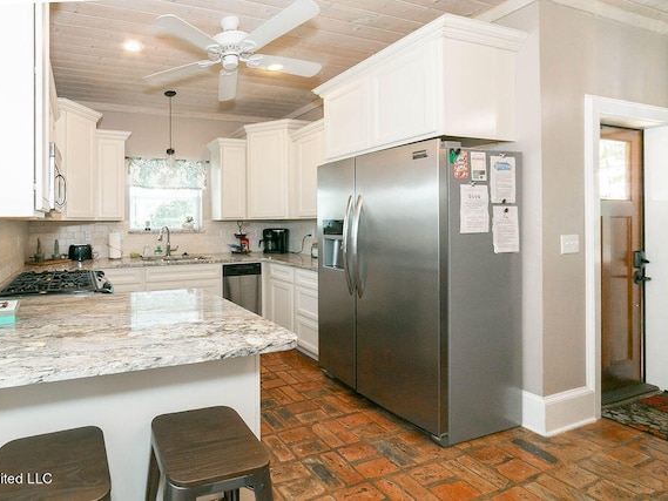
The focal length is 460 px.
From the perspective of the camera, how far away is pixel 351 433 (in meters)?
2.68

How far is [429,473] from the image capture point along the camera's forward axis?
2.25 metres

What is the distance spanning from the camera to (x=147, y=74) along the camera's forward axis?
13.0ft

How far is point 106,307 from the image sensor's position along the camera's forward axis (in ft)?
6.27

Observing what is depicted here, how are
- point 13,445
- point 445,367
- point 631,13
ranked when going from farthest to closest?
point 631,13 > point 445,367 > point 13,445

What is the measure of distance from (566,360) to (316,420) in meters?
1.53

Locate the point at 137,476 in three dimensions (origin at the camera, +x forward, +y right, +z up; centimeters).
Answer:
(151, -65, -75)

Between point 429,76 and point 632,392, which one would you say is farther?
point 632,392

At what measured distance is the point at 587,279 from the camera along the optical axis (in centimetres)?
281

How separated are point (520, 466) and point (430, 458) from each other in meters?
0.43

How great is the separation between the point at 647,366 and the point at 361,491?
2.48 metres

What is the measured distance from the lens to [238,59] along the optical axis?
2709 mm

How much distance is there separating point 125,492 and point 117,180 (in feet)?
12.2

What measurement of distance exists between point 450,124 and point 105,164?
348 centimetres

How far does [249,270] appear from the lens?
15.9ft

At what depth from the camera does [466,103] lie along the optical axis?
2.57 meters

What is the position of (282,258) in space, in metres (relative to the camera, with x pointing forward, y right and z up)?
(4.76, -0.53, -0.09)

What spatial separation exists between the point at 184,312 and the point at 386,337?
1403 millimetres

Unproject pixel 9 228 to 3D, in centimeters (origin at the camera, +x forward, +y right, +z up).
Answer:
(335, -239, 16)

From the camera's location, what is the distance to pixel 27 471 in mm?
1105

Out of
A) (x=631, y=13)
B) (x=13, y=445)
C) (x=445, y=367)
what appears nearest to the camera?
(x=13, y=445)

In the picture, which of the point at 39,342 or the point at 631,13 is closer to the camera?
the point at 39,342

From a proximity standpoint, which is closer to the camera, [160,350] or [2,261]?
[160,350]
